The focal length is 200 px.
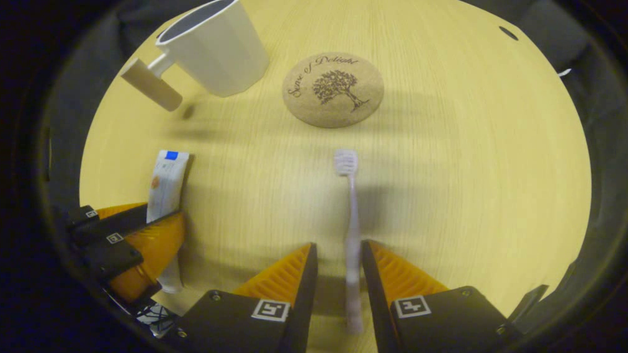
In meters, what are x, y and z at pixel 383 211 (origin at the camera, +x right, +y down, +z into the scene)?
(0.047, 0.027, 0.133)

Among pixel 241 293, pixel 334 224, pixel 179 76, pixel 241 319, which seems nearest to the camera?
pixel 241 319

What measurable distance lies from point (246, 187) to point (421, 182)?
5.11 inches

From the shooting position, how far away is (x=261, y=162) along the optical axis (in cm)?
15.0

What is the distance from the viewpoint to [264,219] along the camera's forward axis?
144 millimetres

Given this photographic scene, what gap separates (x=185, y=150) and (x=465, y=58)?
1.011ft

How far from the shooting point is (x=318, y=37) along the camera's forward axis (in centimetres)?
16.6

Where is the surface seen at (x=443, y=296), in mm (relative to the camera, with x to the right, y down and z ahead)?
(52, 56, 57)

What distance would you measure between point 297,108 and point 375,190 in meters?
0.091

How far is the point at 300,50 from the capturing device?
0.165 m

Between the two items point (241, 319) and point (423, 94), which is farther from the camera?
point (423, 94)

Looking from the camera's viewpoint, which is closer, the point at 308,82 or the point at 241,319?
the point at 241,319

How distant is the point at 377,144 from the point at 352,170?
0.029 m

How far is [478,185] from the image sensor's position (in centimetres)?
12.4

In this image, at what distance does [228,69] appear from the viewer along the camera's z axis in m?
0.127

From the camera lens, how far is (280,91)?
0.158 meters

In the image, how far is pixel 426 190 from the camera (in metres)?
0.130

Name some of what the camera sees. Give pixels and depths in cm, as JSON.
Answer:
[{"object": "toothbrush", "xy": [350, 231], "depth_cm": 13.2}, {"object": "coaster", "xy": [334, 89], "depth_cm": 14.8}]
